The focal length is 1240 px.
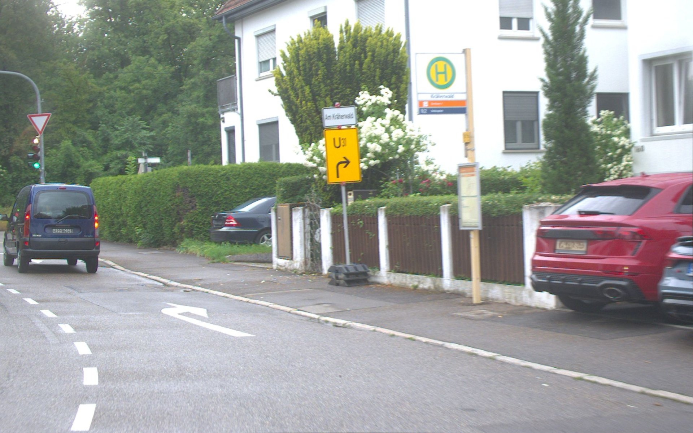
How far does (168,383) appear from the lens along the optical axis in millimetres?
10345

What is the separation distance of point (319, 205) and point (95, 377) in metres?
13.5

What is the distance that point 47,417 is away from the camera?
28.6ft

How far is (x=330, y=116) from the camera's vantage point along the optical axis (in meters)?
20.0

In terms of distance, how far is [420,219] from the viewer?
19.1m

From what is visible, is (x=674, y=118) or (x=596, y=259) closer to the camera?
(x=596, y=259)

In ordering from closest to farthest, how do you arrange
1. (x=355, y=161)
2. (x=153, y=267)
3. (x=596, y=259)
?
1. (x=596, y=259)
2. (x=355, y=161)
3. (x=153, y=267)

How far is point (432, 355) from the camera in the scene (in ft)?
40.2

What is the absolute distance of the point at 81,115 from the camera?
2737 inches

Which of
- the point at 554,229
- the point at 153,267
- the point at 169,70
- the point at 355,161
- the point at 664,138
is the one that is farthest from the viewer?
the point at 169,70

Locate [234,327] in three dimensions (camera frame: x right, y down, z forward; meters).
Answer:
(-1.32, 1.39, 14.94)

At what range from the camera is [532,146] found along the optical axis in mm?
31853

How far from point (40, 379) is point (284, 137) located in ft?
94.4

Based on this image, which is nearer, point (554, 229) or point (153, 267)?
point (554, 229)

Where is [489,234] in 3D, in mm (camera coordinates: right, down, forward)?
(1967, 304, 16680)

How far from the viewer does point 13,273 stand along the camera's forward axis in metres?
24.9

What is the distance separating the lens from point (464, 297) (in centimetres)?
1762

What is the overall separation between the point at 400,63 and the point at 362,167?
417cm

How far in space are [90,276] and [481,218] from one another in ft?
34.4

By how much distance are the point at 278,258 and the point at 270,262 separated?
0.52 m

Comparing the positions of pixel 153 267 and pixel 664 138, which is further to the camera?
pixel 153 267

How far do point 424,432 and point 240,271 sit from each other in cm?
1722

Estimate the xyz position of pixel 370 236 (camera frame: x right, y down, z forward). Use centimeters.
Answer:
(44, 41, 2083)
